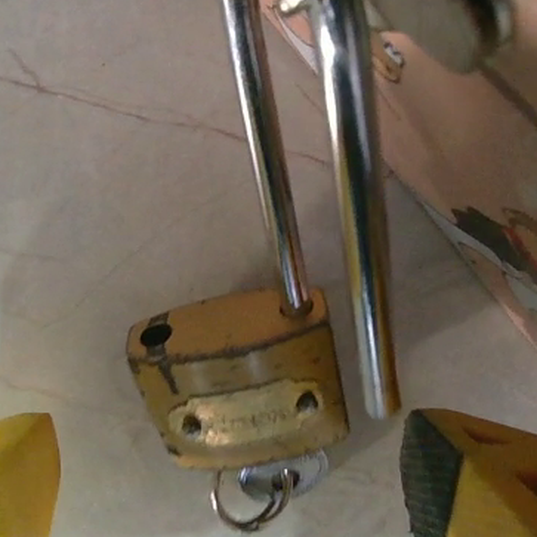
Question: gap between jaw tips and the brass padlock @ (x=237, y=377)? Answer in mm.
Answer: The fingertips are 18 mm from the brass padlock @ (x=237, y=377).

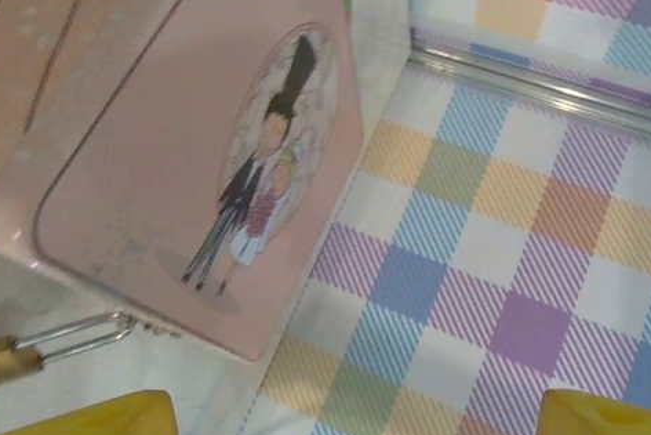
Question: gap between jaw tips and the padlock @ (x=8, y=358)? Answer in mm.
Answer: The fingertips are 202 mm from the padlock @ (x=8, y=358).

